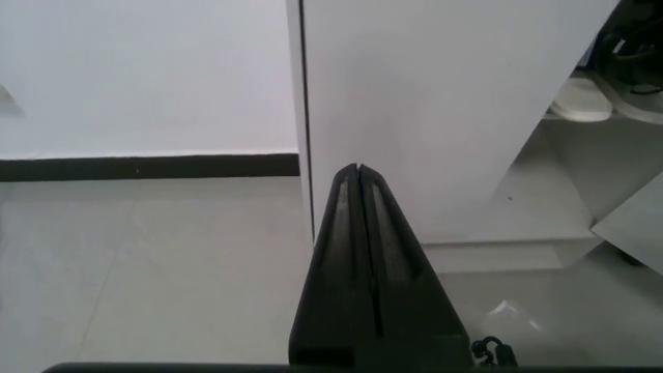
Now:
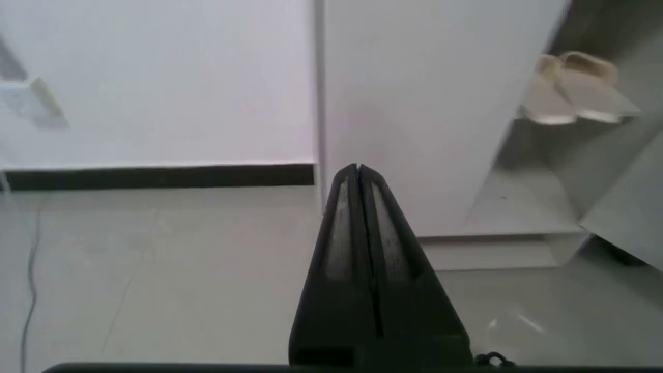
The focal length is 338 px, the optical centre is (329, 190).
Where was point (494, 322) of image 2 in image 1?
[492, 331]
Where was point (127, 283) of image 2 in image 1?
[99, 286]
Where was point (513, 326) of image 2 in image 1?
[511, 336]
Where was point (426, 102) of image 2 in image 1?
[428, 107]
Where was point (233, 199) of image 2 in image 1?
[214, 191]
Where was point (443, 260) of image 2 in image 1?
[440, 263]
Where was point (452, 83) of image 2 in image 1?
[461, 86]
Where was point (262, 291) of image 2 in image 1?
[244, 296]
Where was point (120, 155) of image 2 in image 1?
[86, 144]
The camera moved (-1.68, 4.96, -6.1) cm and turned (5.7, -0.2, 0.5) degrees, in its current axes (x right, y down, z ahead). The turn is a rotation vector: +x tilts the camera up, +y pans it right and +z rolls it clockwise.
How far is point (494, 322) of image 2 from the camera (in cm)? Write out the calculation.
Match in image 1: (492, 331)
Lens distortion: small
Without the rotation = (492, 331) rotated by (-5.7, 0.2, -0.5) degrees = (503, 371)
Shift in y = 371 - 322 = 49 px
Pixels from centre = 371 - 190 = 181 px
Depth = (focal length * move down - pixels from centre * move ahead) / shift = (338 * 4.96 - 181 * (-6.1)) / 49 = (1676.48 - (-1104.1)) / 49 = 2780.58 / 49 = 56.7 cm
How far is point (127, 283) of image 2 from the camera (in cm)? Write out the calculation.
Match in image 1: (99, 286)
Lens distortion: small
Without the rotation = (99, 286) rotated by (-5.7, 0.2, -0.5) degrees = (94, 325)
Shift in y = 325 - 283 = 42 px
Pixels from centre = 325 - 190 = 135 px
Depth = (focal length * move down - pixels from centre * move ahead) / shift = (338 * 4.96 - 135 * (-6.1)) / 42 = (1676.48 - (-823.5)) / 42 = 2499.98 / 42 = 59.5 cm
